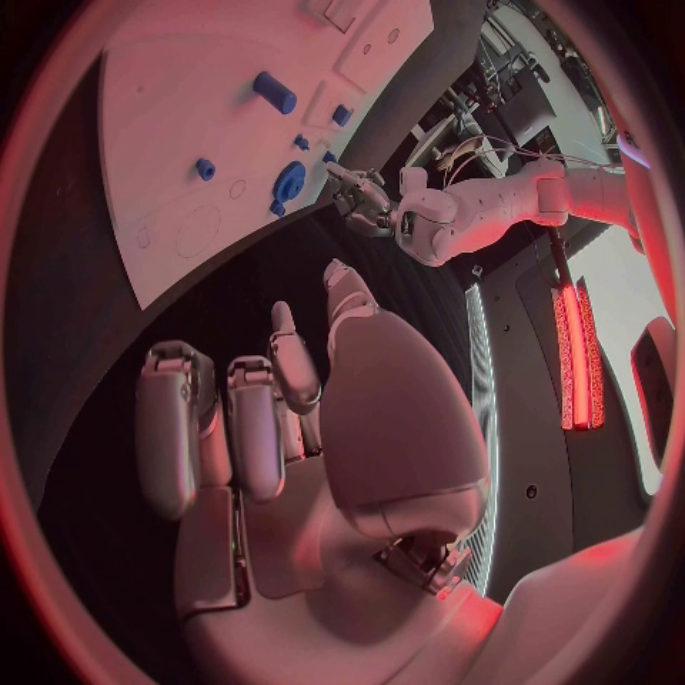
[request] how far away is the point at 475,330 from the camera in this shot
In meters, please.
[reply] about 1.93m
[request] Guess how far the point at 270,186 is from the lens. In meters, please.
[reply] about 0.24m
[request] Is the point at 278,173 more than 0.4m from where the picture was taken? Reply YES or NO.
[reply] NO
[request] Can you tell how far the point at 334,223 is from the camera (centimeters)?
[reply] about 94cm
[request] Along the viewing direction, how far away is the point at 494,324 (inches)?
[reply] about 68in
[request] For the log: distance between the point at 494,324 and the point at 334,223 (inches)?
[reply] about 77in
